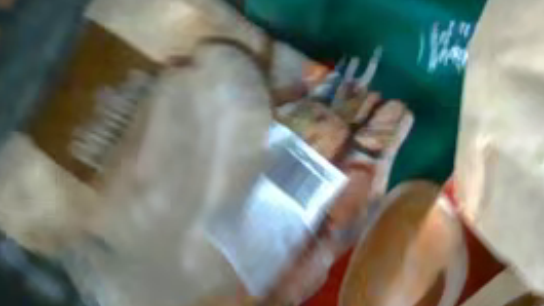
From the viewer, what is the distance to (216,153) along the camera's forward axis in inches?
10.30

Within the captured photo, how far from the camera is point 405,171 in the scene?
0.24m

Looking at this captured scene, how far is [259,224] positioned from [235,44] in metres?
0.08

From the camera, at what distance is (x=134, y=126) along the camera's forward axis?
28.9 centimetres

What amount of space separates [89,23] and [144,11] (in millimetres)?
34

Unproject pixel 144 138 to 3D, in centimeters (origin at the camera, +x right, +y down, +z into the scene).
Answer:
(-5.5, -0.6, 28.5)

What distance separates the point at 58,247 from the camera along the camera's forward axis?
301mm

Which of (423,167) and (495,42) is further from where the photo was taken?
(423,167)

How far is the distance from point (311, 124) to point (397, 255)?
0.207 feet

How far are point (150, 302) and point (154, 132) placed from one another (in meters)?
0.07

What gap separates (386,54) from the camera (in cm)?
26.5

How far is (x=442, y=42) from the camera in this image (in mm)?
250

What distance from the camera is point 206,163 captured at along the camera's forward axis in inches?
10.37

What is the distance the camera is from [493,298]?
17.7 cm

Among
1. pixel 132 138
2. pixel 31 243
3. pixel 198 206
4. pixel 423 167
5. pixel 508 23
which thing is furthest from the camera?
pixel 31 243

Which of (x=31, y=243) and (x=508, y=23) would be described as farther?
(x=31, y=243)

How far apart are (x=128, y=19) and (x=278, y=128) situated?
0.323 ft

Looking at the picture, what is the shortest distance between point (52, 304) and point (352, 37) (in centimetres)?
18.7

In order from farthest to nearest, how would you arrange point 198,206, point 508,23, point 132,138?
point 132,138
point 198,206
point 508,23

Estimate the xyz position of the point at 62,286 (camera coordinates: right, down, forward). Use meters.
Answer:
(-0.103, 0.065, 0.318)

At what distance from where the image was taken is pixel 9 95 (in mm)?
332

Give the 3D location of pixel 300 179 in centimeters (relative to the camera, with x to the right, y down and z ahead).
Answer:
(1.0, 1.0, 24.5)

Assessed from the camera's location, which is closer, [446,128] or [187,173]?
[446,128]
